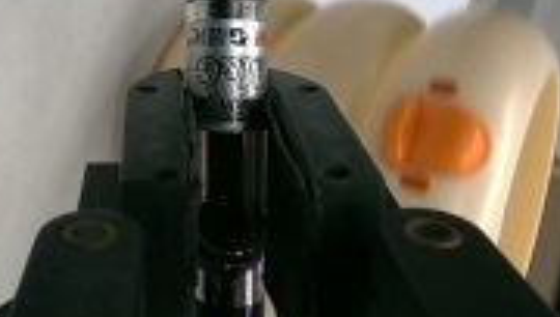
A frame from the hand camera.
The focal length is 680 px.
depth at the point at (20, 262) = 0.17 m
the point at (222, 312) → the point at (20, 262) length = 0.10 m
distance camera to the point at (51, 206) = 0.17 m
nearer to lens (the point at (203, 181) / the point at (346, 60)) = The point at (203, 181)
Euclidean distance the point at (359, 153) to the point at (346, 60) = 0.09 m
est. distance the point at (51, 206) to the point at (272, 116) = 0.10 m
lens-to-point at (222, 312) distance = 0.09 m
